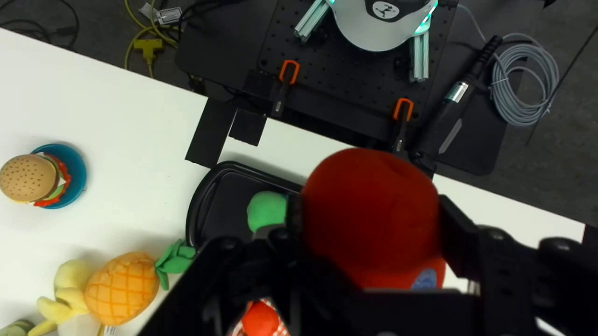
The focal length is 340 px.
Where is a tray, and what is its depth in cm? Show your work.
Pixel: (224, 205)
Edge pixels: (187, 244), (263, 172)
Apparent size = √((263 - 187)² + (244 - 172)²) = 105 px
Actual size ≈ 15.6 cm
Distance from the camera = focal length · actual size / apparent size = 340 · 15.6 / 105 = 50.5 cm
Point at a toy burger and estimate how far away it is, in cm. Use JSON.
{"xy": [28, 178], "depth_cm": 47.0}
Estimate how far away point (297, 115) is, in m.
0.62
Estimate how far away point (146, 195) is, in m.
0.54
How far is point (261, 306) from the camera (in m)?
0.33
